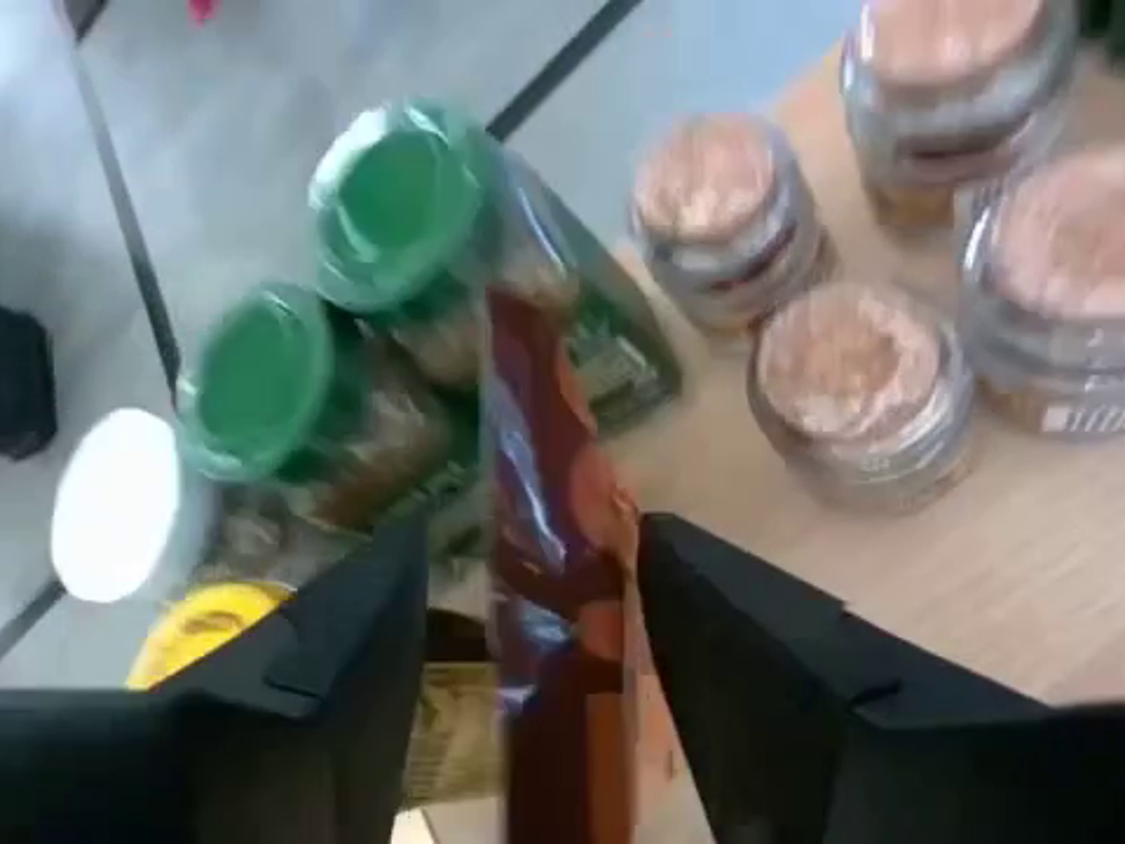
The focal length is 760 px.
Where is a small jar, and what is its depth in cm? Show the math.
Pixel: (861, 383)
Endpoints: (748, 388), (970, 404)
Size in pixels = √((970 − 748)² + (404 − 388)²) = 223 px
Actual size ≈ 4.1 cm
Depth = focal length × actual size / size in pixels = 760 × 4.1 / 223 = 14.0 cm
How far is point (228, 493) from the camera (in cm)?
16.9
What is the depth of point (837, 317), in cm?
14.1
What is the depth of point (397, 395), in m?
0.158
